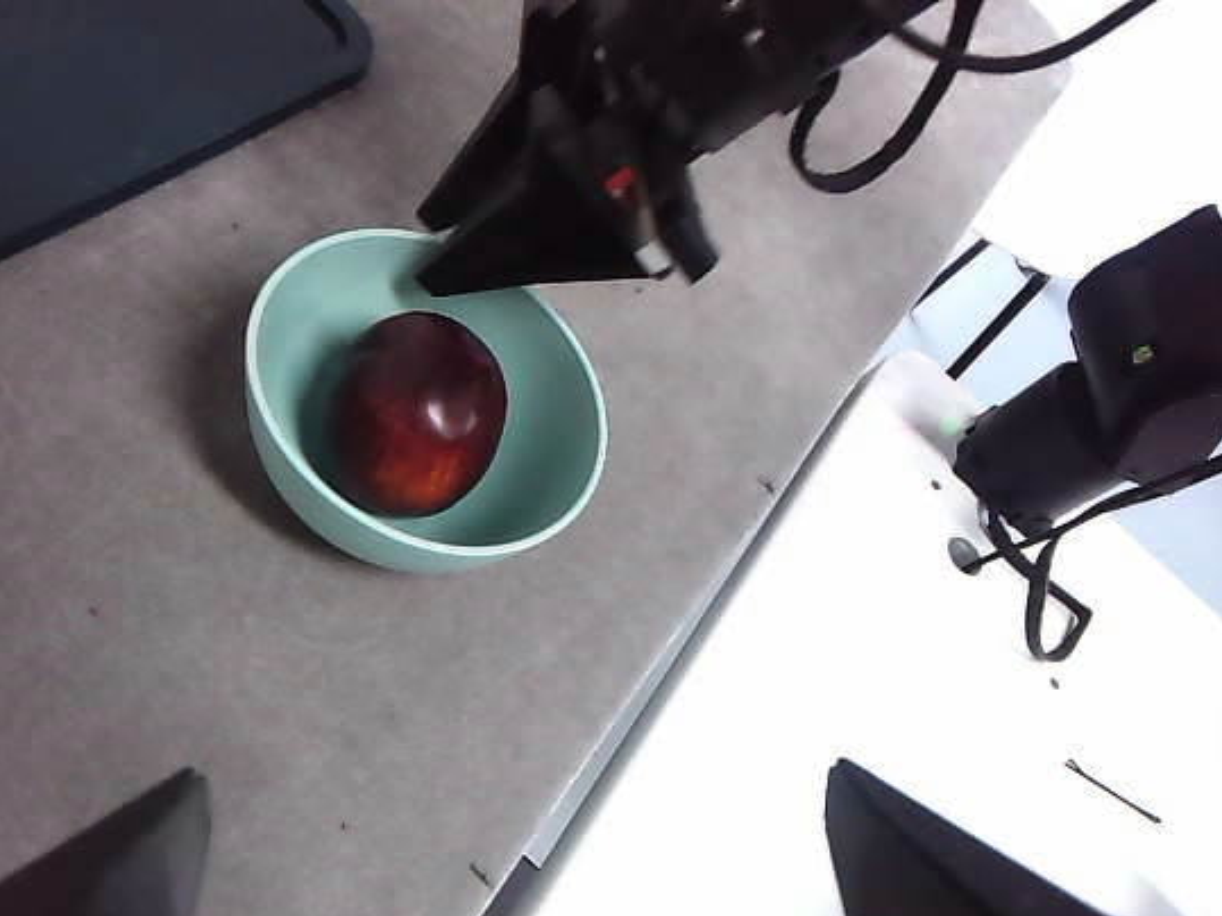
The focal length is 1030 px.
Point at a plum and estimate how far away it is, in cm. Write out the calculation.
Pixel: (418, 413)
Edges: (387, 511), (451, 320)
Apparent span = √((451 − 387)² + (511 − 320)²) = 201 px
True span ≈ 6.5 cm
Depth = focal length × true span / apparent span = 1030 × 6.5 / 201 = 33.3 cm
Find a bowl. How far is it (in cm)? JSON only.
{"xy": [273, 341], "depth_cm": 33.4}
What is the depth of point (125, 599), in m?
0.31
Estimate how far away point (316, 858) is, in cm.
30.2
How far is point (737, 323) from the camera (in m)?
0.49
